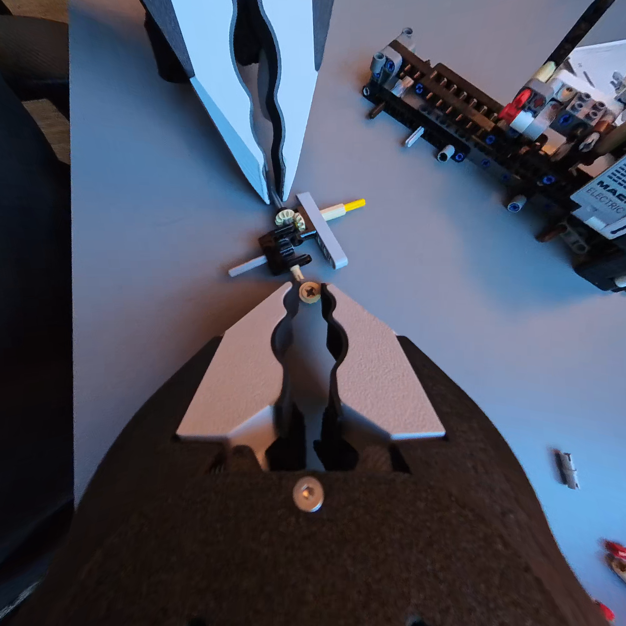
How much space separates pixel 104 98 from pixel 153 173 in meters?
0.071

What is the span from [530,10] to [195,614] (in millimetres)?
398

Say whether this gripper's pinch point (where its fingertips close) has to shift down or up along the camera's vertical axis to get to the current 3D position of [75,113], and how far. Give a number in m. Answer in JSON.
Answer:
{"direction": "up", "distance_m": 0.118}

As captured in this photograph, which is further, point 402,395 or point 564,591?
point 402,395

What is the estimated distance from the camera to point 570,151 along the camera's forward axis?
139mm

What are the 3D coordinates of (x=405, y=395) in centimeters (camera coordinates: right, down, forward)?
(2.6, 2.3, 7.3)

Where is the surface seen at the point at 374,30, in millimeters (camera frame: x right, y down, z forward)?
(48, -221, 206)

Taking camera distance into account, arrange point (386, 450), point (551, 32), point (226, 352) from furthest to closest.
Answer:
1. point (551, 32)
2. point (226, 352)
3. point (386, 450)

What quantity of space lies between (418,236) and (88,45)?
0.892 ft

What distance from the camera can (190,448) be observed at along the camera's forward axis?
6.1 cm

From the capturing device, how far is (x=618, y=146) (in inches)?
5.15

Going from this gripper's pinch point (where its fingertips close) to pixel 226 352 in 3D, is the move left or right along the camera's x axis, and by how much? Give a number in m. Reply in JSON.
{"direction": "left", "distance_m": 0.028}

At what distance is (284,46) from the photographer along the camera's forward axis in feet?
0.406

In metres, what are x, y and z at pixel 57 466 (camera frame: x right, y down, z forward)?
(-0.135, 0.081, 0.139)

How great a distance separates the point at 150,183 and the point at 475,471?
0.211 metres

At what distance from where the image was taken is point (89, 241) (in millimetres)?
155

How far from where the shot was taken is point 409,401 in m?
0.072

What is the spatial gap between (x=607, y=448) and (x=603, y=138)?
16.2 cm

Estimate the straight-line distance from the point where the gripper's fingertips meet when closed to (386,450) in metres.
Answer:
0.104

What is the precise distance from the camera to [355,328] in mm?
99

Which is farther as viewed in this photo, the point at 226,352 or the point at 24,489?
the point at 24,489

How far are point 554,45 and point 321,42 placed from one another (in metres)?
0.221

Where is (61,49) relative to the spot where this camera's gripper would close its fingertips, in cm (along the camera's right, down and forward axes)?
(-23.6, -23.4, 9.5)

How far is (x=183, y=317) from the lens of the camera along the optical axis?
14.8 cm

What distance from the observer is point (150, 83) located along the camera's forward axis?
0.184 metres

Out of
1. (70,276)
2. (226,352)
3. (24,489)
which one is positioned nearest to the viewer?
(226,352)
